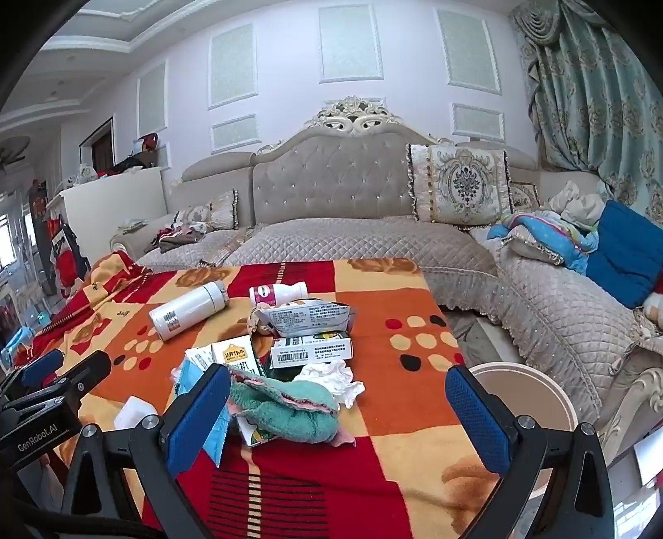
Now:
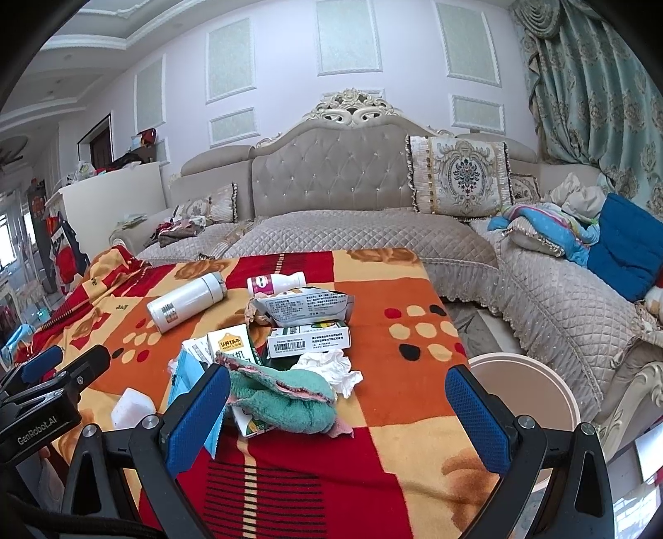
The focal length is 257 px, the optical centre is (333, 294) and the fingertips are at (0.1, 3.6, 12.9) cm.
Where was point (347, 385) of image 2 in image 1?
[349, 396]
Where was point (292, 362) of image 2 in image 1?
[295, 373]
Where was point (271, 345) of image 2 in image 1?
[274, 356]
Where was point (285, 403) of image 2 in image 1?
[290, 413]
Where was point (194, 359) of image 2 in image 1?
[198, 368]
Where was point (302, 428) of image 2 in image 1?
[306, 438]
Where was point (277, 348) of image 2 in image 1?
[280, 359]
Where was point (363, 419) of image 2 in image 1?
[365, 429]
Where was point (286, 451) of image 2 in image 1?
[290, 460]
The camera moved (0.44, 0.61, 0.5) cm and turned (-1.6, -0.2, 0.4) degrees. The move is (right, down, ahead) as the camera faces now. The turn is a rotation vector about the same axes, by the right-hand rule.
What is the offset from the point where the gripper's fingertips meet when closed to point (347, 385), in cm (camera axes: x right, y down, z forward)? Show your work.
Same point in image 1: (349, 396)
Lens distortion: small
Without the rotation = (349, 396) rotated by (1.6, 0.2, -0.4) degrees = (350, 388)
Shift in x = 350 − 347 = 3 px, too small to triangulate
Depth by eye ≈ 26.3 cm
Right of the camera ≈ 1.4 cm
Down from the camera ≈ 9.8 cm
From the fingertips = (right, down, depth) − fingertips = (1.4, 9.8, 26.3) − (0.1, 3.6, 12.9) = (1.3, 6.2, 13.4) cm
Between the fingers? no
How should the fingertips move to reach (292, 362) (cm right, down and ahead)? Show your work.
Same point in image 1: (295, 373)
Lens distortion: small
Without the rotation = (295, 373) rotated by (1.6, 0.2, -0.4) degrees = (297, 365)
Shift in x = 297 − 292 = 5 px, too small to triangulate
Depth by eye ≈ 31.8 cm
Right of the camera ≈ -5.3 cm
Down from the camera ≈ 8.8 cm
From the fingertips = (right, down, depth) − fingertips = (-5.3, 8.8, 31.8) − (0.1, 3.6, 12.9) = (-5.4, 5.2, 18.9) cm
Between the fingers? no
